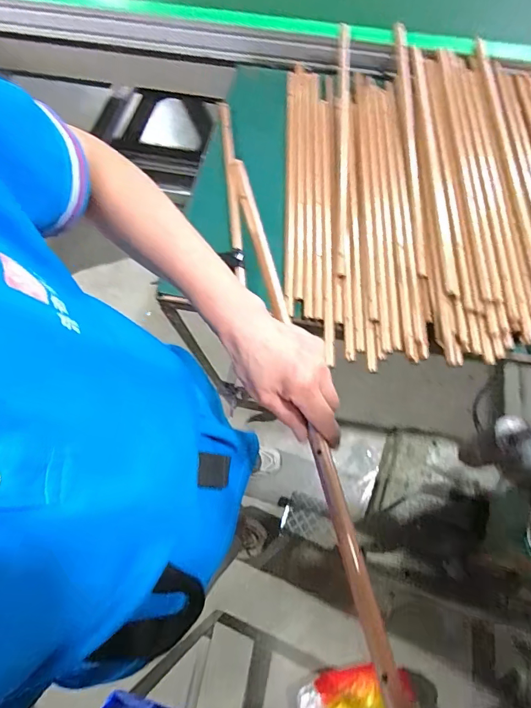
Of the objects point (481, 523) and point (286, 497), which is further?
point (286, 497)

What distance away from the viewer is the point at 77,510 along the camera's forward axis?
9.39 inches

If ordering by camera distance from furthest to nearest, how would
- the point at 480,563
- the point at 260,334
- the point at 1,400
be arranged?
the point at 480,563 → the point at 260,334 → the point at 1,400

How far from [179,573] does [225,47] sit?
1076 millimetres

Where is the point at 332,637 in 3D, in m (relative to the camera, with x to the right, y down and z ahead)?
(0.178, 0.728, 1.075)

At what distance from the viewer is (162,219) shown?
1.236ft

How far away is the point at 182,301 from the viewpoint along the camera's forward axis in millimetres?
723

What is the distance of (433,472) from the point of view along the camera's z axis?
116.3cm

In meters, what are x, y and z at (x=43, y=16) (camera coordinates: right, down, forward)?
(-0.527, -0.814, 1.031)

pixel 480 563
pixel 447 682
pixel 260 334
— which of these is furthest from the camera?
pixel 447 682

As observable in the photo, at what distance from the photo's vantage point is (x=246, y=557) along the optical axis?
1.214 m

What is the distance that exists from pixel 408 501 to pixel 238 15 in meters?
1.237

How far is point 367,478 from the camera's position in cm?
129.6

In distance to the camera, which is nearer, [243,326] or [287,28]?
[243,326]

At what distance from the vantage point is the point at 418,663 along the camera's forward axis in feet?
3.681

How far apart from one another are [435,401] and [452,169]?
0.772 metres

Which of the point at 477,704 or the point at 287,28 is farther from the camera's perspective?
the point at 477,704

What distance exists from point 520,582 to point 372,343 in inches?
29.14

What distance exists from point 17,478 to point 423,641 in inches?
47.53

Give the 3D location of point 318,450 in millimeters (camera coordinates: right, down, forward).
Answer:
(49, 85, 368)

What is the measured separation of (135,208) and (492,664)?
1.363 meters

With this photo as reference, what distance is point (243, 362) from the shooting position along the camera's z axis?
36.8 centimetres

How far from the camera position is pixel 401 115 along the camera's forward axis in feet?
2.726
